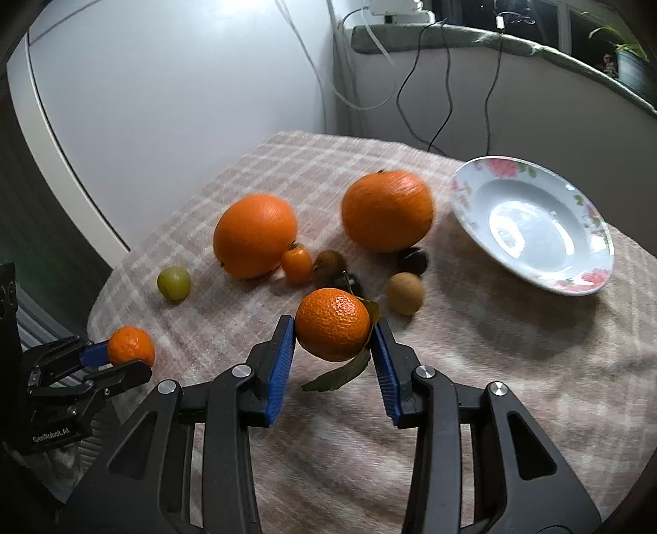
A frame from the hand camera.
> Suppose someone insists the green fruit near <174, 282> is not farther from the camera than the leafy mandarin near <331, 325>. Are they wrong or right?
wrong
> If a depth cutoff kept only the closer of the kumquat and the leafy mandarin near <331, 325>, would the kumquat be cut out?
yes
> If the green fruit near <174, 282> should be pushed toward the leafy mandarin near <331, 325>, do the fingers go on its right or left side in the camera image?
left
